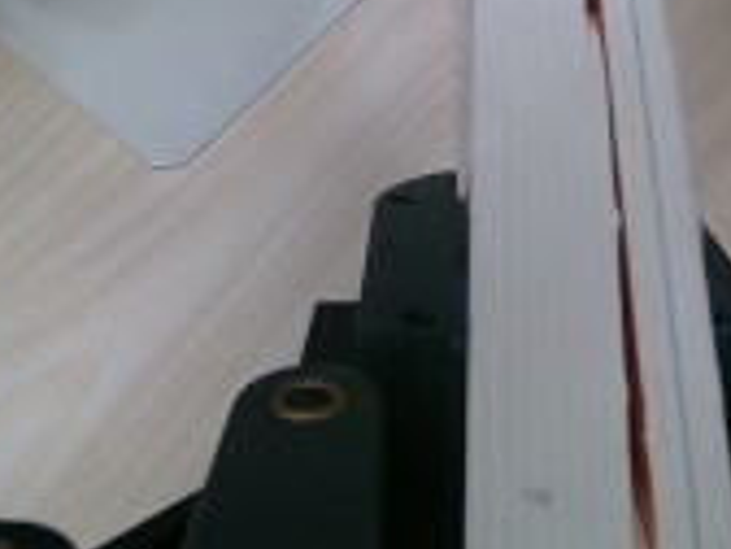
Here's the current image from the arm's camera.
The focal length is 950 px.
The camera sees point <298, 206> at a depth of 27.0 centimetres.
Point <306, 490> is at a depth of 6.7 centimetres.
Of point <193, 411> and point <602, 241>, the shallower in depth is point <602, 241>.
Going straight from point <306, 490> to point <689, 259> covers 3.6 centimetres.
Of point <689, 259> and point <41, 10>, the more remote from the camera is point <41, 10>.
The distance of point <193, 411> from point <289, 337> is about 3.1 centimetres.
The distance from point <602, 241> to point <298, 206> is 19.6 centimetres.
